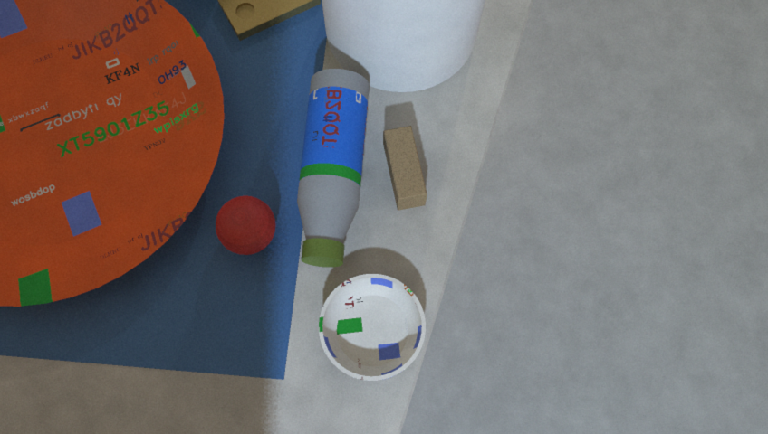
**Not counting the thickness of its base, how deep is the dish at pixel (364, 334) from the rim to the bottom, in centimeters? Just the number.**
1.9

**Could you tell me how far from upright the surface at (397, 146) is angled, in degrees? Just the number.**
90

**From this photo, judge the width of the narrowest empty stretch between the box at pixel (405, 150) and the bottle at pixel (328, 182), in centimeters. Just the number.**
1.4

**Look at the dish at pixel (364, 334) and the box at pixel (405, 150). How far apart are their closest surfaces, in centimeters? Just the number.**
5.7

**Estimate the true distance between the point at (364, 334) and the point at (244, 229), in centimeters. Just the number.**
11.3

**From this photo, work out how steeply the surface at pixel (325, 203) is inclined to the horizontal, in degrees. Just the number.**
19

